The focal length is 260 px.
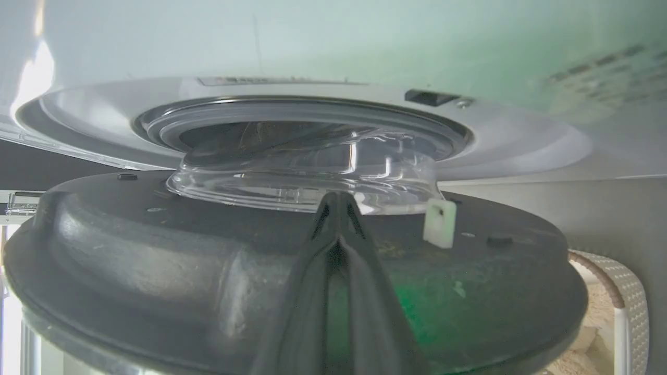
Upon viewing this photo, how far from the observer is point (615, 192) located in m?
0.37

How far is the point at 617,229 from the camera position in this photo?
1.179ft

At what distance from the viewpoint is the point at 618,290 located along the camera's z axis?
0.909 ft
